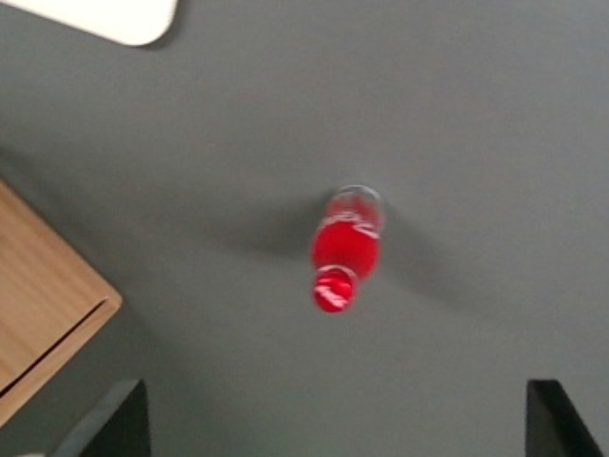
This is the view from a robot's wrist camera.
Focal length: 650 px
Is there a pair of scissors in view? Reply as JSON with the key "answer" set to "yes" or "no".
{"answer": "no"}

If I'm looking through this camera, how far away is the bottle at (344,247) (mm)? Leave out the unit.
485

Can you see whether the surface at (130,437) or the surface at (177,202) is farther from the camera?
surface at (177,202)

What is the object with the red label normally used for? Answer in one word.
Drinking

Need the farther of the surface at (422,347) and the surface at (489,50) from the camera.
surface at (422,347)

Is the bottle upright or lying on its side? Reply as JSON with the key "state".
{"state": "upright"}

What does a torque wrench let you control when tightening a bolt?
How tightly it is turned

